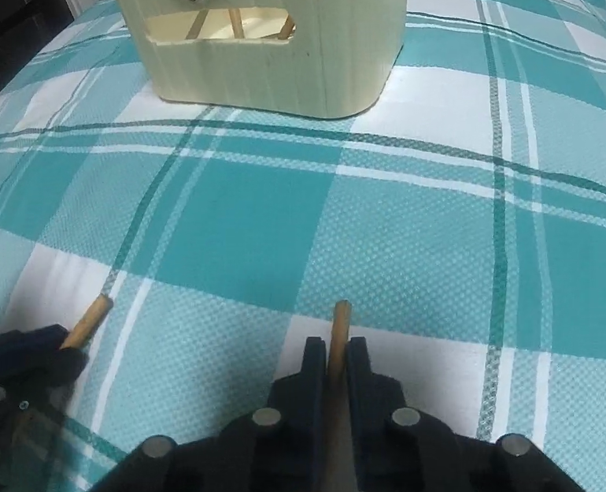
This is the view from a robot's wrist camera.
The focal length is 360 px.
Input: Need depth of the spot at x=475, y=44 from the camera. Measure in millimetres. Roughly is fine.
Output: The camera is 212 millimeters from the spot at x=475, y=44.
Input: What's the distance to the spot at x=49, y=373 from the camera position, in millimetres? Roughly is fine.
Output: Its depth is about 113 millimeters.
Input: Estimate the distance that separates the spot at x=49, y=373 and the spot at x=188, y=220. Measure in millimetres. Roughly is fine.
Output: ~96 millimeters
